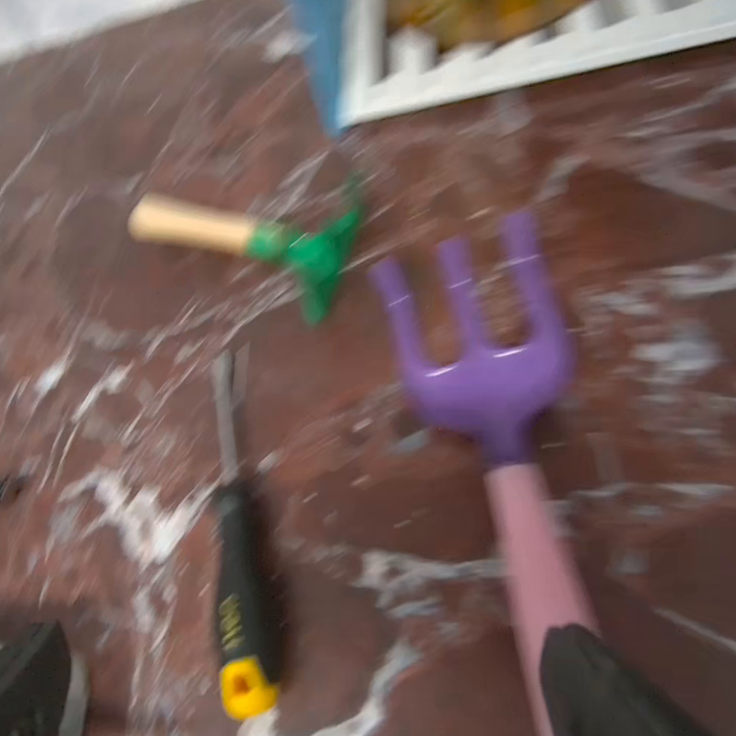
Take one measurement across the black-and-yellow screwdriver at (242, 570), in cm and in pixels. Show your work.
True span ≈ 16.4 cm
Endpoints: (227, 352), (253, 716)
Apparent span = √((253 − 227)² + (716 − 352)²) = 365 px
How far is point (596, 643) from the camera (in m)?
0.08
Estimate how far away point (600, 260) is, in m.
0.24
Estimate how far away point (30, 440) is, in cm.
31.0
